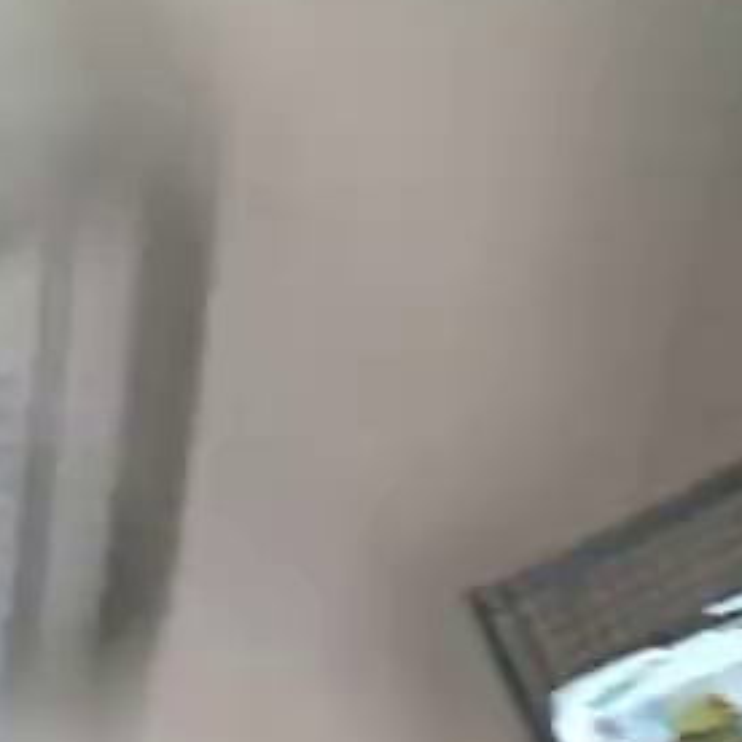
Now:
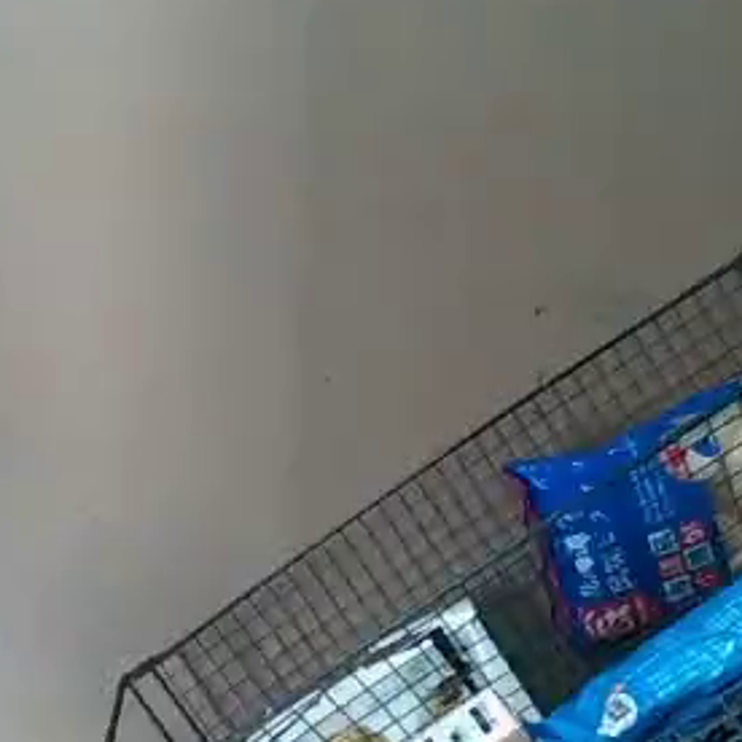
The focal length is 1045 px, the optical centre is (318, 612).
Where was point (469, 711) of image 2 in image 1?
out of view
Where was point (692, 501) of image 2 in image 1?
out of view
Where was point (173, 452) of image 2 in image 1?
[529, 379]
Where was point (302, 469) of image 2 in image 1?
[665, 414]
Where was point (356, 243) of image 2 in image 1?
out of view
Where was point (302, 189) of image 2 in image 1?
[721, 109]
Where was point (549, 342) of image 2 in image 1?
out of view
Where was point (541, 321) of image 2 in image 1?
out of view
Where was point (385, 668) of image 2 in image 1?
out of view
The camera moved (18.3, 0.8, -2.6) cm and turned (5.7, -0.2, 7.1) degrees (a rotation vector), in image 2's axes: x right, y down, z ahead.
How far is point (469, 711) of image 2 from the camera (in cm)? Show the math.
In image 1: out of view, so can't triangulate
Depth: about 40.1 cm
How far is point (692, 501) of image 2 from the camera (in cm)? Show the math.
In image 1: out of view, so can't triangulate
Depth: about 51.2 cm
